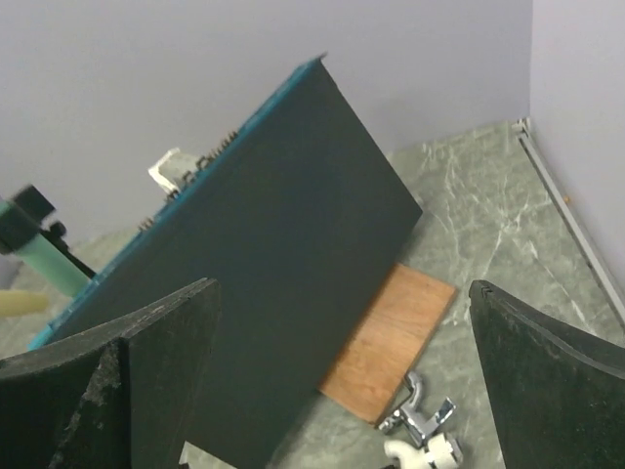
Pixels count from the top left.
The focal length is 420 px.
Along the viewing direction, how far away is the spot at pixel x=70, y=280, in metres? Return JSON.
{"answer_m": 0.54}
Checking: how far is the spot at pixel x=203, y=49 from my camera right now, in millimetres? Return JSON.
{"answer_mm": 686}
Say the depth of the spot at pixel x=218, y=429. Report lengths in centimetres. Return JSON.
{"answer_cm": 49}
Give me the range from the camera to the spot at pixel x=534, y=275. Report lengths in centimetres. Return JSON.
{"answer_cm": 57}
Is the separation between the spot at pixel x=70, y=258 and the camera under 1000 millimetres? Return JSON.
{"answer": true}
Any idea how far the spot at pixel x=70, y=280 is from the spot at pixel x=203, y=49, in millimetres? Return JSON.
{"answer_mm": 395}
